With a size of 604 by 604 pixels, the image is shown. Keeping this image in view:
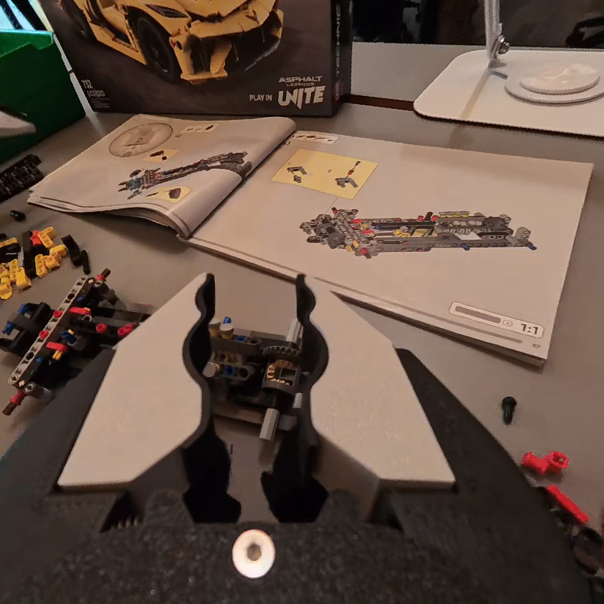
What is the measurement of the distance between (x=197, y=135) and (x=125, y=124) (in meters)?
0.145

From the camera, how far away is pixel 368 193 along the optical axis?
0.308 meters

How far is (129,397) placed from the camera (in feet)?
0.243

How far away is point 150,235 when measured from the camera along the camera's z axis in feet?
1.008

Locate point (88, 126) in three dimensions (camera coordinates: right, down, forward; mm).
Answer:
(-319, -261, 486)

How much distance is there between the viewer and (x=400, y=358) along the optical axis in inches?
3.71

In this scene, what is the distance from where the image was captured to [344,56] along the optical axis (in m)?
0.395

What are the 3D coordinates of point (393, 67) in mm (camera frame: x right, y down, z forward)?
(110, -299, 473)

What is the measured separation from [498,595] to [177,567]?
0.045 m

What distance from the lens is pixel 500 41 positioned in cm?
40.4

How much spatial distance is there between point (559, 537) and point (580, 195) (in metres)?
0.292

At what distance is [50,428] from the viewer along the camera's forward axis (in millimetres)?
65

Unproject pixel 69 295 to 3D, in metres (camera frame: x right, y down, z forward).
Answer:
(-0.168, -0.005, 0.230)

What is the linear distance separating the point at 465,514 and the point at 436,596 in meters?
0.017

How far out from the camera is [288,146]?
1.213 feet

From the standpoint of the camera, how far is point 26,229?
1.099 ft

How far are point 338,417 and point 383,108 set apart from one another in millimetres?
416
